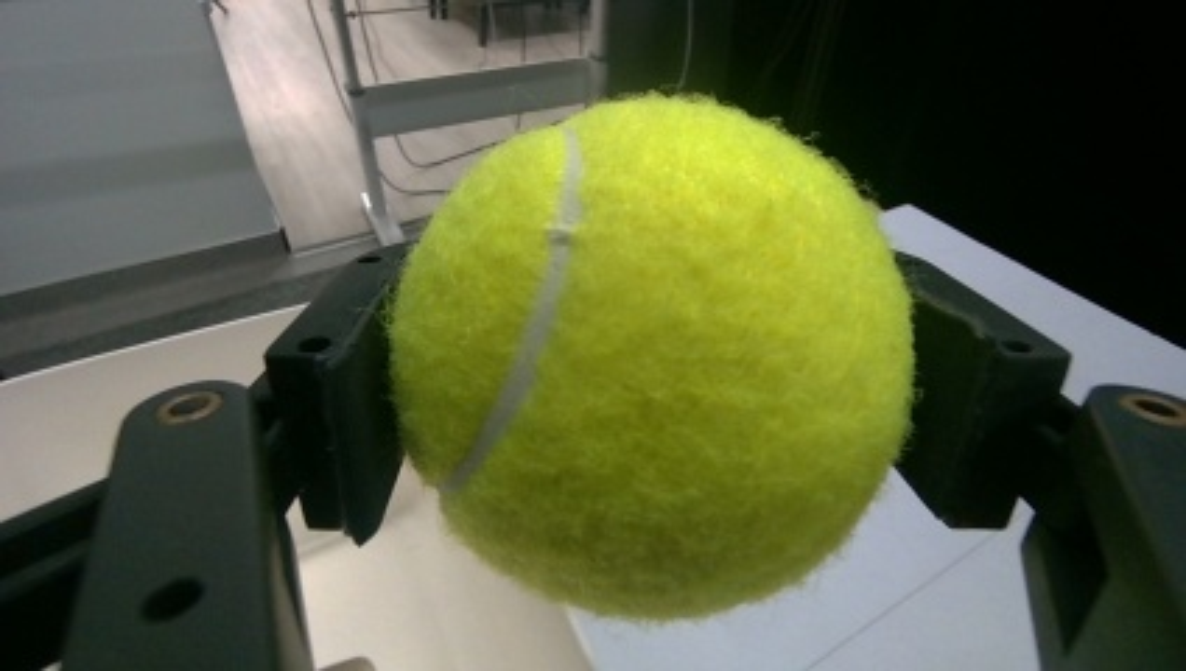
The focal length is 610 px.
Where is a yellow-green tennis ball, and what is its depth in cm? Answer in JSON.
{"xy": [653, 353], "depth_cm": 6.5}
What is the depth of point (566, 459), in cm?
6.8
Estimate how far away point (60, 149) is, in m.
1.377
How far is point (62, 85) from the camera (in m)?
1.321
